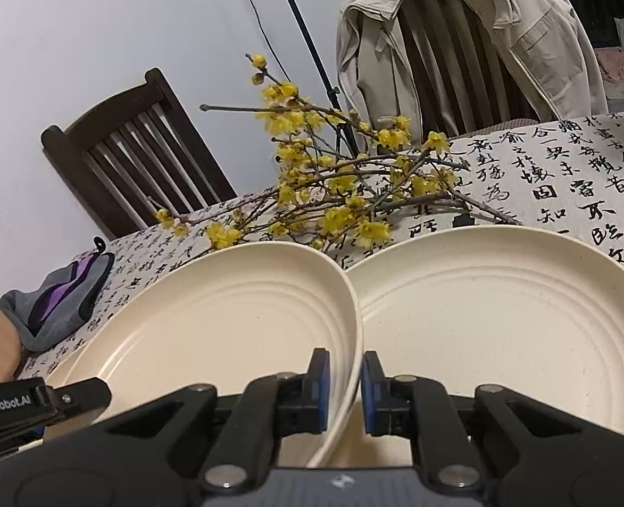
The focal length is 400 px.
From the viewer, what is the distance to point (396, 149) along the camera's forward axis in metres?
0.269

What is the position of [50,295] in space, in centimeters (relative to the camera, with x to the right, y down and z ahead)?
(-36.2, 5.4, 45.7)

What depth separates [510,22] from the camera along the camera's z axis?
698 mm

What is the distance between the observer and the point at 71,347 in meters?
0.385

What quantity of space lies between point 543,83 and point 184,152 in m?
0.911

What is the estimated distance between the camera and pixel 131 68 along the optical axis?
0.875 meters

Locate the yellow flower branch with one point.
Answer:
[338, 202]

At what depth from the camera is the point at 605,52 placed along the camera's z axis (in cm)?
226.8

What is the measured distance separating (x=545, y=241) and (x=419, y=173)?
0.126 m

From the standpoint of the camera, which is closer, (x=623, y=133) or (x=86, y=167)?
(x=623, y=133)

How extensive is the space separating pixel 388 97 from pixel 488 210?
2.430ft

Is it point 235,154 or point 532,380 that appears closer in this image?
point 532,380

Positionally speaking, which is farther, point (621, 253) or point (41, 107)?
point (41, 107)

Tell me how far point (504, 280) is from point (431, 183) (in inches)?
4.39

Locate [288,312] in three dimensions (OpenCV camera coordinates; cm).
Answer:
(-1.2, 3.0, 19.9)

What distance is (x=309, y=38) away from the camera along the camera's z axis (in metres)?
1.346

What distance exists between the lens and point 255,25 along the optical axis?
4.975 feet

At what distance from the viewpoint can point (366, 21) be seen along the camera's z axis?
818 mm
